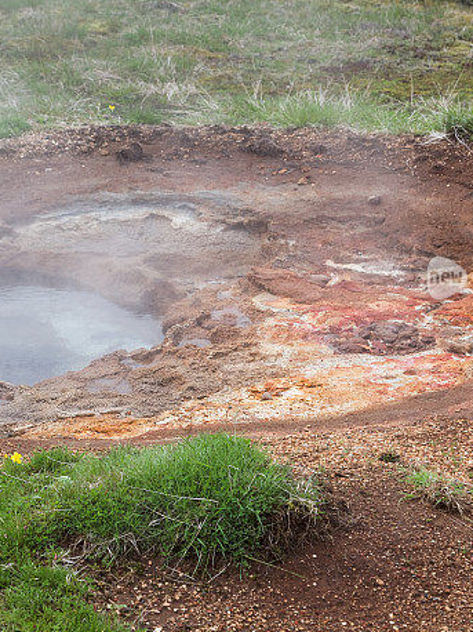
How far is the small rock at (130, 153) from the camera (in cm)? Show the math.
Endpoints: (115, 156), (148, 153)
Physical span ≈ 32.6 cm
Apparent span = √((148 - 115)² + (156 - 153)²) = 33 px
Focal length ≈ 830 px
Depth = focal length · physical span / apparent span = 830 · 32.6 / 33 = 819.9 cm
